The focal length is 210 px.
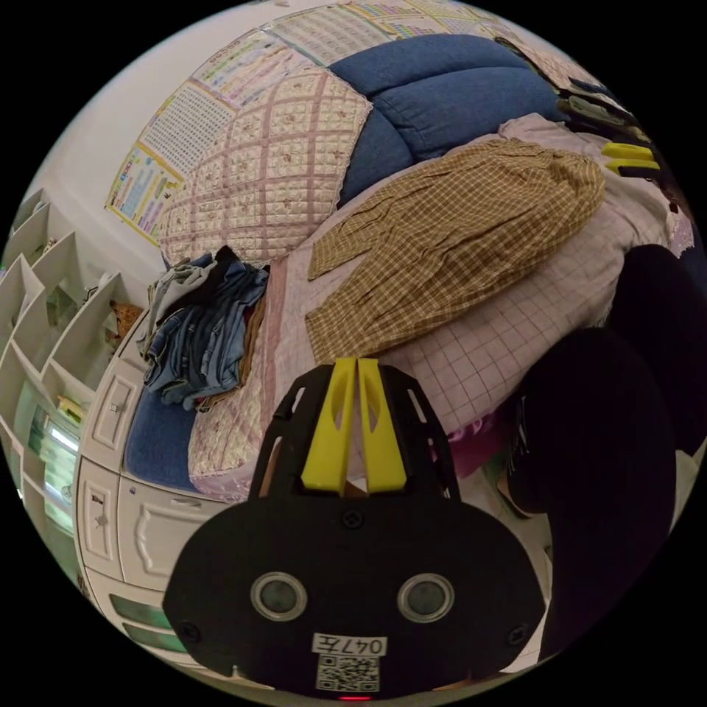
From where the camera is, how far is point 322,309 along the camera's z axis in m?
0.492

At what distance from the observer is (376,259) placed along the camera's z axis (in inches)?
18.04

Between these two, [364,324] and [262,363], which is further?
[262,363]

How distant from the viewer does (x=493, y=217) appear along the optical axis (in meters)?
0.280

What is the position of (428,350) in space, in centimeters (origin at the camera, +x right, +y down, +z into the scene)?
(10.4, -1.4, 29.1)

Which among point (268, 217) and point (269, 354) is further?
point (268, 217)

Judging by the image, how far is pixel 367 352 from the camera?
346 mm

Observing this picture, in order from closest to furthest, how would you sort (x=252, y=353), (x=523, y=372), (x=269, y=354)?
(x=523, y=372) → (x=269, y=354) → (x=252, y=353)

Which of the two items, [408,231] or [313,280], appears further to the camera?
[313,280]

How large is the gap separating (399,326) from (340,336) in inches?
5.06

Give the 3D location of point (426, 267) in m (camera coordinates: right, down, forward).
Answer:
(0.123, -0.164, 0.335)

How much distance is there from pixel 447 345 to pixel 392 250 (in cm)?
26.8

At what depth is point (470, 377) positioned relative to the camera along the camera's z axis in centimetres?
25.1

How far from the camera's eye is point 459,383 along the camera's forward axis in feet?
0.838

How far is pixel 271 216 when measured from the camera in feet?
2.586

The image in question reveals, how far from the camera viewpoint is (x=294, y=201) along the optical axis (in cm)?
75.6

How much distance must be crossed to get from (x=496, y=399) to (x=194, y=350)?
839mm

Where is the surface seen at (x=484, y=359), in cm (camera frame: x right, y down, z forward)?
(16.9, -0.2, 24.7)

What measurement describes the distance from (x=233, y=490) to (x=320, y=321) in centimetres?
63.4

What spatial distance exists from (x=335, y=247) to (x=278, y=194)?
17.84 inches

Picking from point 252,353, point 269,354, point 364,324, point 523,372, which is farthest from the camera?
point 252,353

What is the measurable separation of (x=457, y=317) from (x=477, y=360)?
0.071m

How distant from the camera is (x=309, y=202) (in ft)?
2.526
